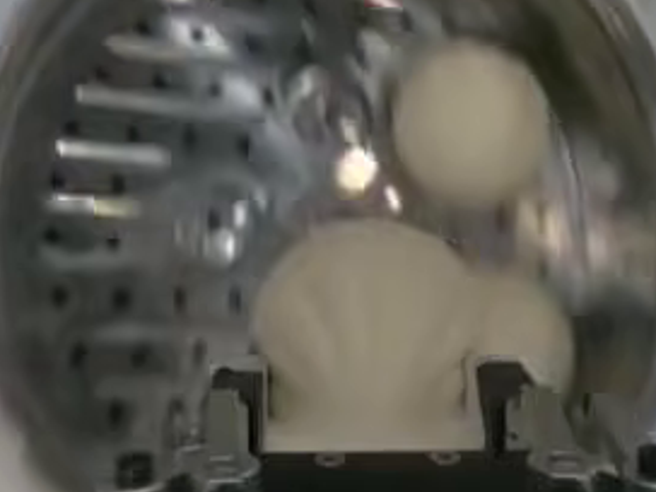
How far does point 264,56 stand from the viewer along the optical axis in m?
0.363

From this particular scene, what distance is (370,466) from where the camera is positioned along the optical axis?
163 millimetres

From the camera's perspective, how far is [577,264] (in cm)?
39.2

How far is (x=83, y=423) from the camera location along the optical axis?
330 millimetres

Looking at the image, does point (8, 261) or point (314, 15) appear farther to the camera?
point (314, 15)

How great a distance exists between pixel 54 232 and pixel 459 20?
220 millimetres

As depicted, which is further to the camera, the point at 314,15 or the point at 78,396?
the point at 314,15

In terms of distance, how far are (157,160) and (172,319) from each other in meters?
0.069

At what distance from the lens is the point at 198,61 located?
35.2 cm

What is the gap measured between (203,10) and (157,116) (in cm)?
5.4

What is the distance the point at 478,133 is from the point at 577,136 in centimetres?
7.0

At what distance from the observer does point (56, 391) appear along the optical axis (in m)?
0.326

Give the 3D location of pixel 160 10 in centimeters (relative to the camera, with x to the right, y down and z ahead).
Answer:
(-7.4, -10.4, 34.6)

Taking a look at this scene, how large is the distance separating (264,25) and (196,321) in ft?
0.455

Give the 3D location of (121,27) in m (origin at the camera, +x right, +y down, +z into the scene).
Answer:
(-0.090, -0.095, 0.340)

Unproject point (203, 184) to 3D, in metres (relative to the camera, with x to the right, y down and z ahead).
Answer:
(-0.055, -0.027, 0.350)

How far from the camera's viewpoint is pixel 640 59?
351mm

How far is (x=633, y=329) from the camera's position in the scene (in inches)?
14.25

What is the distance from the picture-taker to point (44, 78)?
325mm

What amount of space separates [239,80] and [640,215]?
0.197 m
